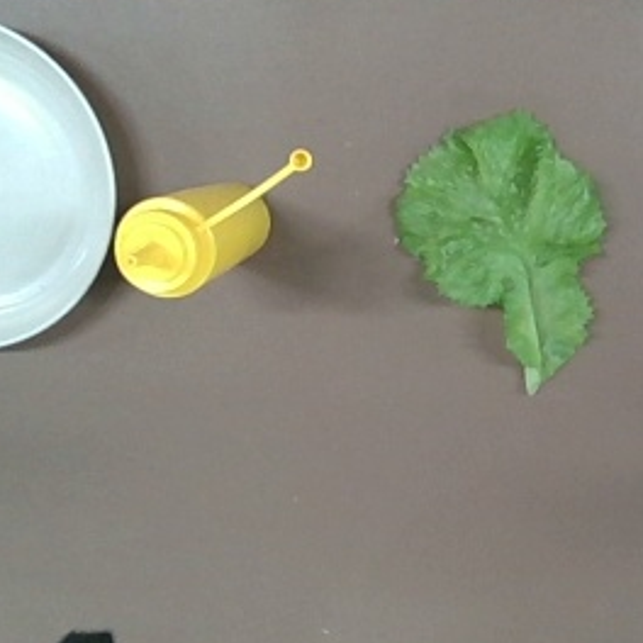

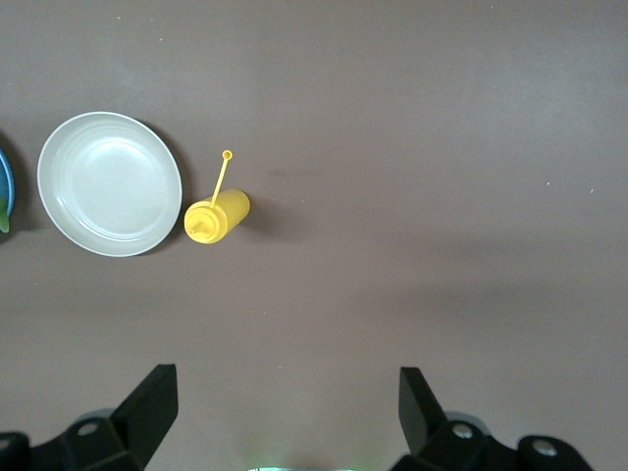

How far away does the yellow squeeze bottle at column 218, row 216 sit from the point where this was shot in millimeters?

The yellow squeeze bottle at column 218, row 216 sits about 404 mm away.

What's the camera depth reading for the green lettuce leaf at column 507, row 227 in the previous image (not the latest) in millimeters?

569 mm, roughly.

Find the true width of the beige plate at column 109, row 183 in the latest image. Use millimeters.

198 mm or so.

